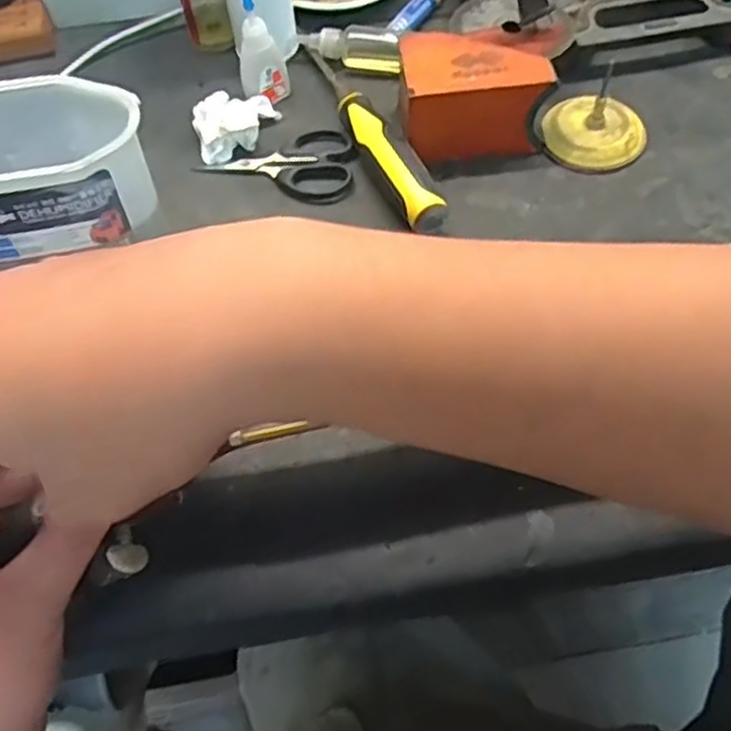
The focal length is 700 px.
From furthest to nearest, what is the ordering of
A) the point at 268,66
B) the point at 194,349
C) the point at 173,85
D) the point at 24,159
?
the point at 173,85 > the point at 268,66 > the point at 24,159 > the point at 194,349

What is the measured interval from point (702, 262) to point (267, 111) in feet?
1.260

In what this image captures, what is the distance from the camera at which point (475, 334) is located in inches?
7.76

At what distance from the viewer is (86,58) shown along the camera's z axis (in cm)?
60.1

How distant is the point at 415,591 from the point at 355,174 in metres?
0.283

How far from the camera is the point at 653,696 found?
996 mm

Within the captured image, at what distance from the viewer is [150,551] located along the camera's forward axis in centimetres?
35.3

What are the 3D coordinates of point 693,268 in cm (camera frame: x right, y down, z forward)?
(10.1, -3.0, 21.6)

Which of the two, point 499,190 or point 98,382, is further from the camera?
point 499,190

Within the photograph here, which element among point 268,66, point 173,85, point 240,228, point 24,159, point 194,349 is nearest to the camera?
point 194,349

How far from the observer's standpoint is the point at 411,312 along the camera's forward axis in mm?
198

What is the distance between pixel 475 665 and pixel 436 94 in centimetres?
42.8

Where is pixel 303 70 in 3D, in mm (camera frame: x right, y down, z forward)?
(-48, -229, 548)

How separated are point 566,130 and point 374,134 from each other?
0.453ft

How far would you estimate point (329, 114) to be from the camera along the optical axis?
0.516m

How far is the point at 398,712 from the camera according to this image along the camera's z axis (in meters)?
0.503

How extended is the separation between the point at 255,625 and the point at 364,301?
9.02 inches

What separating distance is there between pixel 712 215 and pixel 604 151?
0.271 feet

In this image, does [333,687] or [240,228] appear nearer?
[240,228]

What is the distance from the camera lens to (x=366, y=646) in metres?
0.547

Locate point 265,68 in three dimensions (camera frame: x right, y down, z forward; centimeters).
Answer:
(-7.2, -21.5, 51.1)

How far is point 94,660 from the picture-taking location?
0.351m

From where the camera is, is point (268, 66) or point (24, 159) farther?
point (268, 66)
